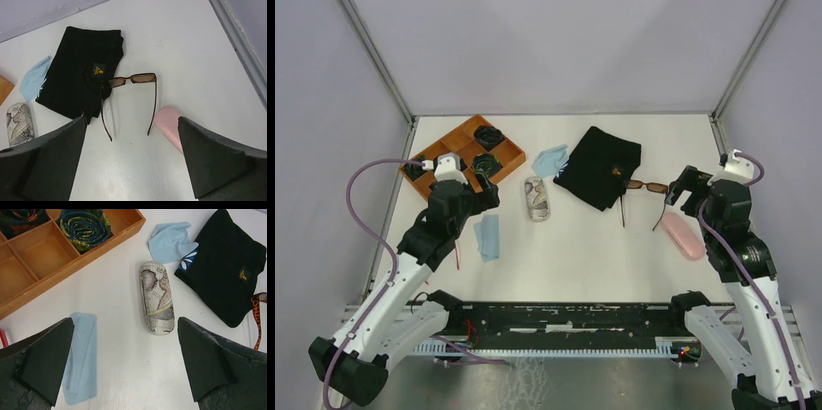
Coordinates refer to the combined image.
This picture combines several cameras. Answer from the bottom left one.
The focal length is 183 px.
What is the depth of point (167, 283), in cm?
38.5
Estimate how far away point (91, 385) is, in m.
0.319
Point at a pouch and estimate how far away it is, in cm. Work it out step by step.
Position in the image: (227, 265)
Edges: (196, 238), (253, 293)
Size in the image = √((253 − 196)² + (293 − 238)²) = 79 px
Actual size ≈ 21.7 cm
Depth = focal length × actual size / size in the image = 183 × 21.7 / 79 = 50.3 cm
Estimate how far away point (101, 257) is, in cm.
38.8
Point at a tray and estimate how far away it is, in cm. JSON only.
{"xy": [45, 258], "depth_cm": 34.6}
